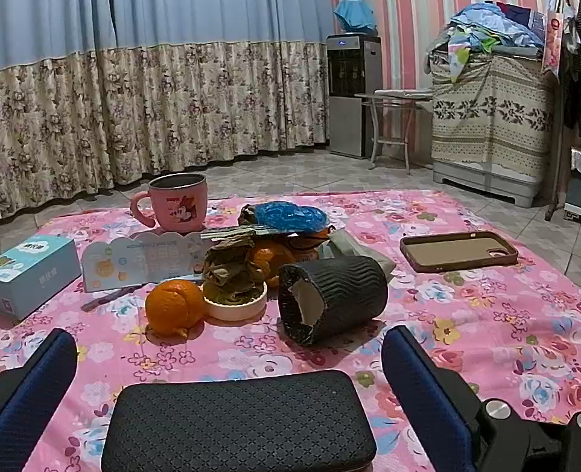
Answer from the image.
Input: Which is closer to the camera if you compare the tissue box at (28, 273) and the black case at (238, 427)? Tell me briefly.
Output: The black case is nearer.
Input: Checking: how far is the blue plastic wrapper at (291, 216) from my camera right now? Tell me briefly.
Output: Estimated at 37.0 centimeters.
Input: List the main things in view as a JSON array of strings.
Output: ["pink mug", "light blue box", "orange fruit", "blue crumpled wrapper", "black ridged object", "brown tray-like object", "pink floral tablecloth", "black gripper parts", "curtains", "small side table", "pile of clothes"]
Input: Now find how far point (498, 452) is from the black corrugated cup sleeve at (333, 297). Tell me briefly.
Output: That's roughly 20.4 centimeters.
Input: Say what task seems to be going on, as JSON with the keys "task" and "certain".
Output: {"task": "possibly picking up or sorting items on a cluttered table with a gripper, though nothing is clearly being held", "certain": false}
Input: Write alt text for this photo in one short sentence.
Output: A table with a pink floral cloth holds a mug, an orange fruit, a box and other clutter, with black gripper parts in the foreground.
